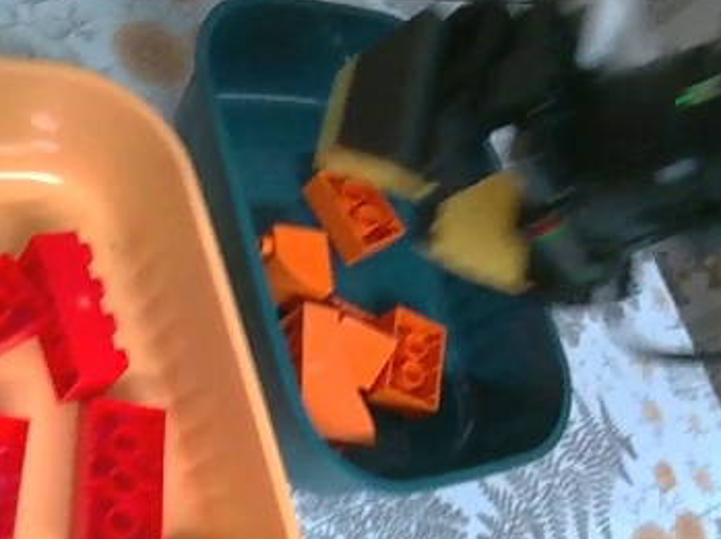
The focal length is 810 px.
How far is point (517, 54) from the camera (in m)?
0.254
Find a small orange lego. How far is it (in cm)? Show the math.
Pixel: (408, 389)
Edge pixels: (402, 412), (414, 313)
Size in the image = sqrt((414 - 402)**2 + (412 - 313)**2) = 100 px
Physical size ~ 5.4 cm
Depth = focal length * physical size / size in the image = 810 * 5.4 / 100 = 43.7 cm
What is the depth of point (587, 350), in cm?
51.6
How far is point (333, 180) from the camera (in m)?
0.425
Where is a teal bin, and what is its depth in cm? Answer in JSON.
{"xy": [269, 54], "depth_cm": 41.2}
